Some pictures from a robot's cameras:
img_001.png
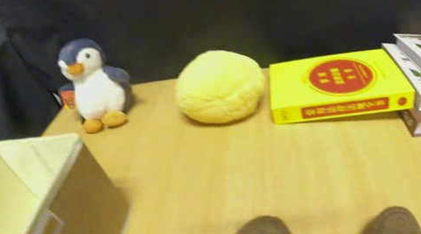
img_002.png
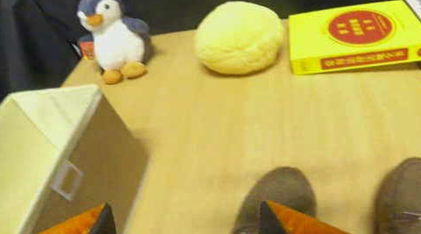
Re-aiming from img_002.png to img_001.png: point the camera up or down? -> up
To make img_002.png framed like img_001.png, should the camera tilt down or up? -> up
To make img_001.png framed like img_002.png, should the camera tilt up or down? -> down
